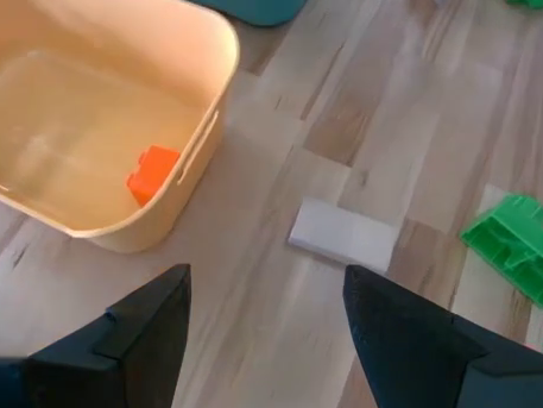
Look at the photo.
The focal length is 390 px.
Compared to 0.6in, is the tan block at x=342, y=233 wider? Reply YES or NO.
YES

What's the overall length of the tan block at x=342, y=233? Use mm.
About 60mm

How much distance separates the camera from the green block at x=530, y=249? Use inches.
About 8.5in

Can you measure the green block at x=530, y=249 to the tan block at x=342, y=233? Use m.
About 0.104m

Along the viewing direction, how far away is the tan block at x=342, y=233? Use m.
About 0.233m

